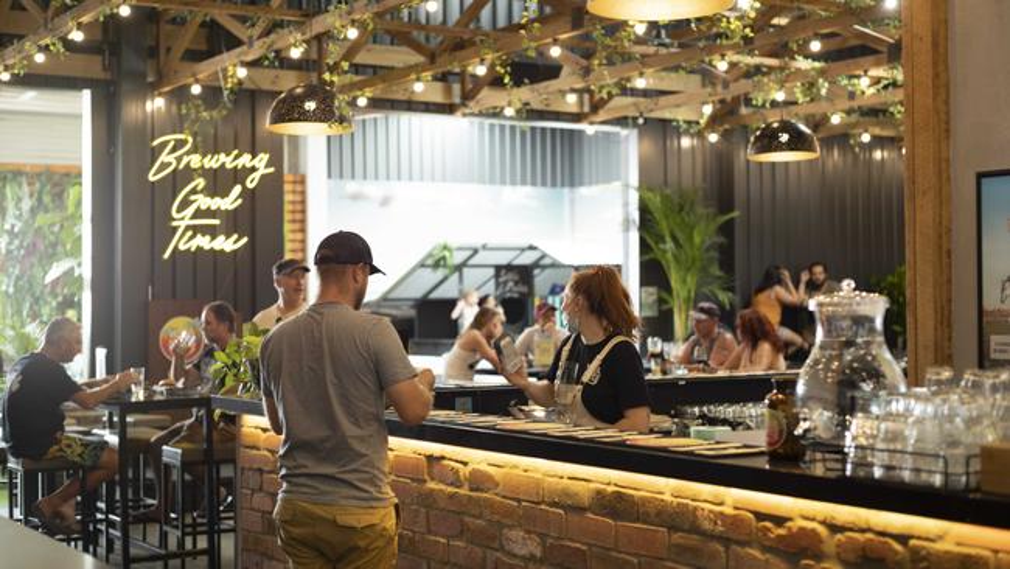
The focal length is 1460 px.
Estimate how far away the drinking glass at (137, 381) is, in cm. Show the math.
Edge pixels: (136, 367), (139, 400)
Real size ~ 19.5 cm
Size in pixels = sqrt((139 - 136)**2 + (400 - 367)**2) = 33 px
Distance from the camera = focal length * real size / size in pixels = 1460 * 19.5 / 33 = 862.7 cm
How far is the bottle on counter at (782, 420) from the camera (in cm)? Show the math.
Edge pixels: (773, 380), (788, 462)
Real size ~ 20.7 cm
Size in pixels = sqrt((788 - 773)**2 + (462 - 380)**2) = 83 px
Distance from the camera = focal length * real size / size in pixels = 1460 * 20.7 / 83 = 364.1 cm
